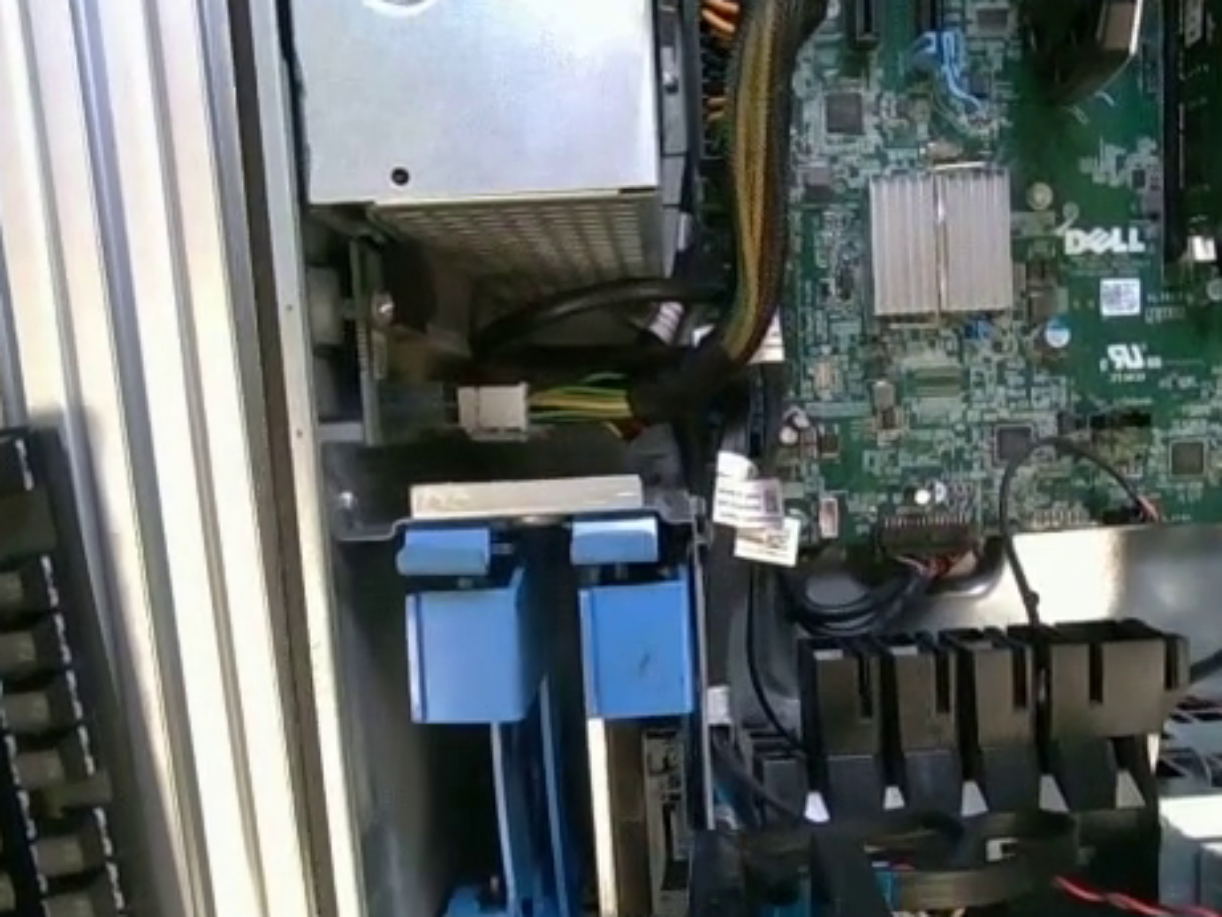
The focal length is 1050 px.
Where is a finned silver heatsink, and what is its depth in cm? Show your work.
Location: (942, 221)
Endpoints: (938, 171), (943, 314)
Apparent size = √((943 - 938)² + (314 - 171)²) = 143 px
Real size ≈ 4.4 cm
Depth = focal length · real size / apparent size = 1050 · 4.4 / 143 = 32.3 cm
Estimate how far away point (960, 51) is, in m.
0.326
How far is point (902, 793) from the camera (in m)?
0.272
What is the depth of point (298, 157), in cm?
18.5
